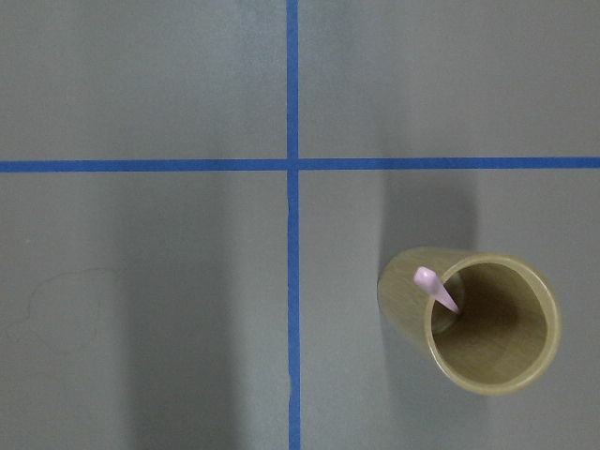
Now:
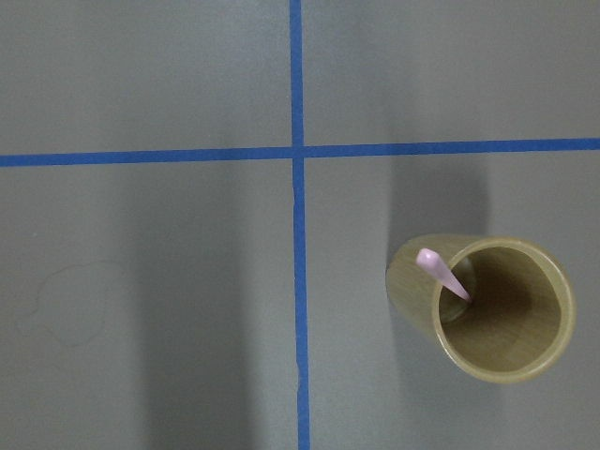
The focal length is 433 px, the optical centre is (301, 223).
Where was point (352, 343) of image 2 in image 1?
[343, 353]
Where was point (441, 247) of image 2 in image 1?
[433, 262]
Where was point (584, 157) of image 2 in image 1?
[568, 175]
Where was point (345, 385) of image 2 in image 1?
[335, 395]
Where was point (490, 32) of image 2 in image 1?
[480, 52]
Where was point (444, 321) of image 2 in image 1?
[434, 332]
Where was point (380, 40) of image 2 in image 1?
[374, 58]
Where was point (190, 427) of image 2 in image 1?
[181, 436]
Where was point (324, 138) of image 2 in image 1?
[319, 151]
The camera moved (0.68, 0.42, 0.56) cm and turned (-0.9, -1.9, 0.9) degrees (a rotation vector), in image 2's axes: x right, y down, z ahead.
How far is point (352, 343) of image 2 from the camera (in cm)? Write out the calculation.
In image 1: (343, 353)
Lens distortion: small
With the camera's turn undone = (343, 353) rotated by (0.9, 1.9, -0.9) degrees = (359, 345)
Disparity in x = 359 - 352 = 7 px, too small to triangulate
Depth by eye: about 36.8 cm
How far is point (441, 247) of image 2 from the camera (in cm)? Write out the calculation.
In image 1: (433, 262)
Lens distortion: small
With the camera's turn undone = (433, 262) rotated by (0.9, 1.9, -0.9) degrees = (449, 253)
Disparity in x = 449 - 441 = 8 px, too small to triangulate
Depth by eye: about 27.4 cm
